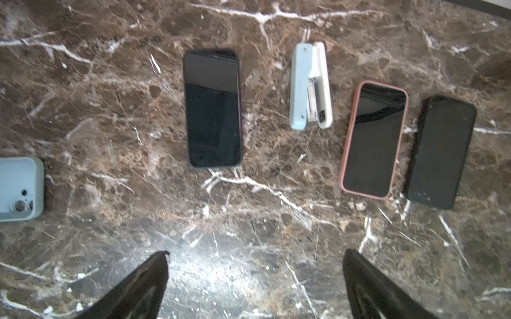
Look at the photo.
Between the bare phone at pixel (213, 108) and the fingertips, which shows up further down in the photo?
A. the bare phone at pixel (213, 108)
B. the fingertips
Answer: B
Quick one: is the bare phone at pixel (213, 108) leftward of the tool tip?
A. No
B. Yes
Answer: B
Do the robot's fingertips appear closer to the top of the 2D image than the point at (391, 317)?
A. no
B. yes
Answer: B
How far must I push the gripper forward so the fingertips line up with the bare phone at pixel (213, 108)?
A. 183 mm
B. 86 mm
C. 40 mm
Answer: A
